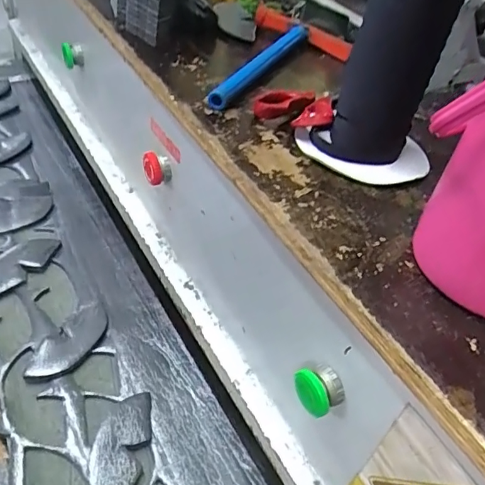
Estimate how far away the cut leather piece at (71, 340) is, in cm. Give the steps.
Edge pixels: (24, 376), (103, 307)
True span ~ 13.6 cm
Apparent span = sqrt((103 - 24)**2 + (376 - 307)**2) = 105 px
Focal length ~ 500 px
Distance = focal length * true span / apparent span = 500 * 13.6 / 105 = 64.8 cm
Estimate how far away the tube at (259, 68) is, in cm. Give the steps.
Edge pixels: (208, 107), (303, 26)
True span ~ 14.7 cm
Apparent span = sqrt((303 - 208)**2 + (107 - 26)**2) = 125 px
Distance = focal length * true span / apparent span = 500 * 14.7 / 125 = 58.8 cm
